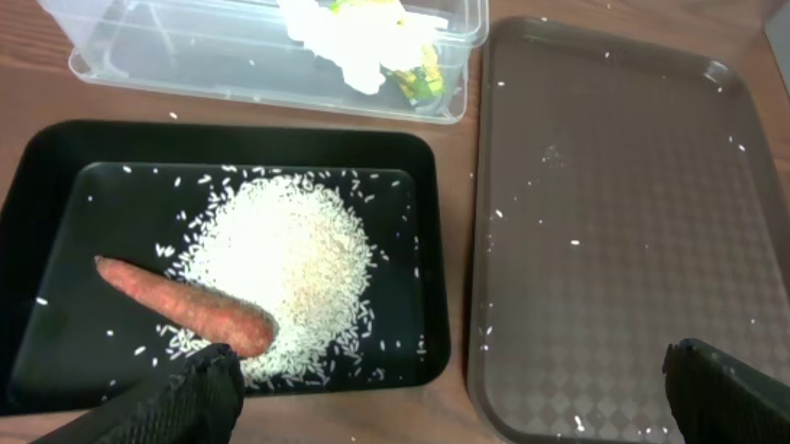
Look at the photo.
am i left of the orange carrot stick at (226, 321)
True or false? False.
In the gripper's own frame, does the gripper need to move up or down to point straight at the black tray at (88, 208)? down
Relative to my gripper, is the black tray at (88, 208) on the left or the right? left
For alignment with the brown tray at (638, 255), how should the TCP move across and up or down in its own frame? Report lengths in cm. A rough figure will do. 16 right; 15 down
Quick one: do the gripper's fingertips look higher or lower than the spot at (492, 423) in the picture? Higher.
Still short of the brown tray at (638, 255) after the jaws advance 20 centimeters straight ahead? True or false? True.
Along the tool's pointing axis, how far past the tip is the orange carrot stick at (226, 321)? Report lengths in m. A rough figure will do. 0.16
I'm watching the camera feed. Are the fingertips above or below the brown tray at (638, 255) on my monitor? Below.
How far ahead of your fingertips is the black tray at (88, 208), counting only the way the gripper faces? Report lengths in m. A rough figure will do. 0.22
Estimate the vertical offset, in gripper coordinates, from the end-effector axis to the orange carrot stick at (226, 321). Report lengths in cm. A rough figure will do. 12 down
